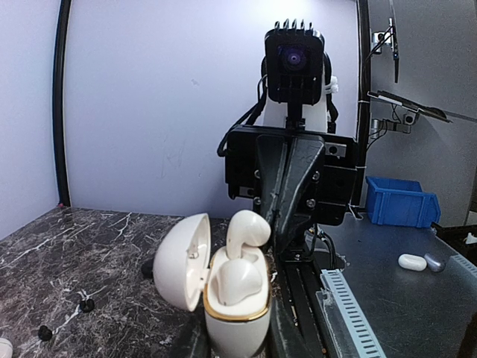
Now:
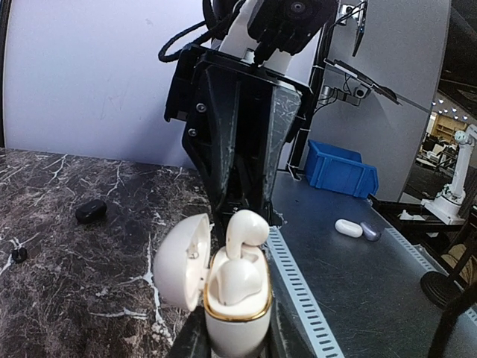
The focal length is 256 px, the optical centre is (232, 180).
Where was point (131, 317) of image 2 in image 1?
out of view
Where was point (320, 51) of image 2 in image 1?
[362, 85]
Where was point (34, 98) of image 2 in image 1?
[96, 160]
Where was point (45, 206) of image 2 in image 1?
[112, 261]
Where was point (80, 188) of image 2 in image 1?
[145, 244]
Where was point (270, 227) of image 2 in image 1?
[333, 270]
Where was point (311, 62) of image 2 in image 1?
[356, 97]
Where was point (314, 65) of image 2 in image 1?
[359, 100]
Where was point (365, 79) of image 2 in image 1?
[410, 104]
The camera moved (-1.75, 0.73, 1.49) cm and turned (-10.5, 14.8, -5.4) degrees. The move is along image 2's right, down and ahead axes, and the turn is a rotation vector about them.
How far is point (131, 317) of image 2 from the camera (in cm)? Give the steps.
Same point in image 1: out of view, so can't triangulate
Depth ≈ 25.8 cm
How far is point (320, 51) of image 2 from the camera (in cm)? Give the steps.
Same point in image 1: (362, 85)
Lens distortion: too large to triangulate
Depth ≈ 68.1 cm
